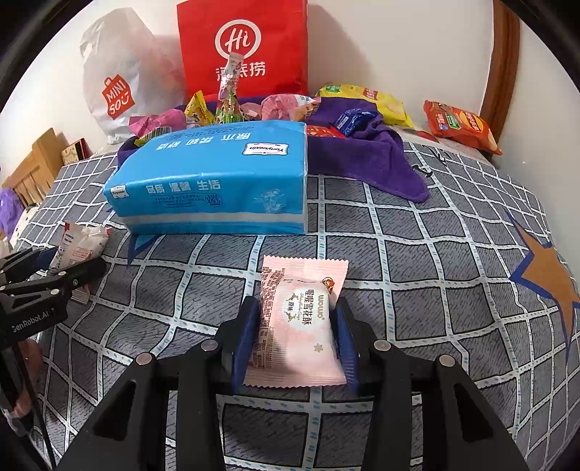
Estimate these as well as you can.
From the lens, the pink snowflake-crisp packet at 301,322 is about 4 in away.
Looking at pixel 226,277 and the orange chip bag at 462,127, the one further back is the orange chip bag at 462,127.
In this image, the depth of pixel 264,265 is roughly 5 in.
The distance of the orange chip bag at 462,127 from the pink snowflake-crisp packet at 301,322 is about 19 in.
